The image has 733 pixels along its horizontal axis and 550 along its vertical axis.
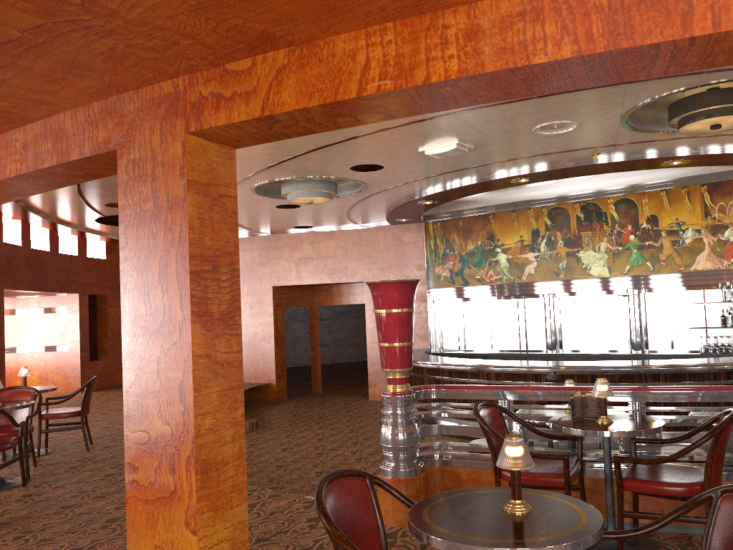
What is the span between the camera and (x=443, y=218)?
12.3 metres

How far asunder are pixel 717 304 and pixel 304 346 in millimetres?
15669

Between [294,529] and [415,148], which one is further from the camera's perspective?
[415,148]

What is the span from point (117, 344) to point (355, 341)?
11.1m

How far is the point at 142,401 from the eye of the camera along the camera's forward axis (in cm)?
224

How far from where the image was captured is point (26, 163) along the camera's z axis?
2625mm

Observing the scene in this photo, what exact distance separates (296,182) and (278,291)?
17.3 ft

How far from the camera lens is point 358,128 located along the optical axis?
20.3 ft

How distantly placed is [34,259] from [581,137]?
976 centimetres

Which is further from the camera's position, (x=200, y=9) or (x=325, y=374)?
(x=325, y=374)

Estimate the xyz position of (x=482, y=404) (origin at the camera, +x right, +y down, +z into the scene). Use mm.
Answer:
(742, 768, 4050)

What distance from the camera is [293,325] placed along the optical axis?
2308 centimetres

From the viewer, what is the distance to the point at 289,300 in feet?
45.7

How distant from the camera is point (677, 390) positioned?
3919 mm

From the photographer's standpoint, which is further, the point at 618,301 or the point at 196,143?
the point at 618,301

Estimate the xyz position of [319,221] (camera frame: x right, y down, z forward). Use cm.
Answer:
(-91, -121, 1232)

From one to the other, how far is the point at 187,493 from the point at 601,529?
134 cm

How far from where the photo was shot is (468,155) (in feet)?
24.5

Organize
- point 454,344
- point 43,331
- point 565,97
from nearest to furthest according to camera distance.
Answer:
point 565,97 < point 454,344 < point 43,331

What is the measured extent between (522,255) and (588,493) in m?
7.75

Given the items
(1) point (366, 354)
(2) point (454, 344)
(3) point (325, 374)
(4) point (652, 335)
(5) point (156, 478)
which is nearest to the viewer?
(5) point (156, 478)

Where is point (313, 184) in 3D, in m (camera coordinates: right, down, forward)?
(-0.72, -1.36, 8.71)

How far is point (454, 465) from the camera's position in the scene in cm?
441
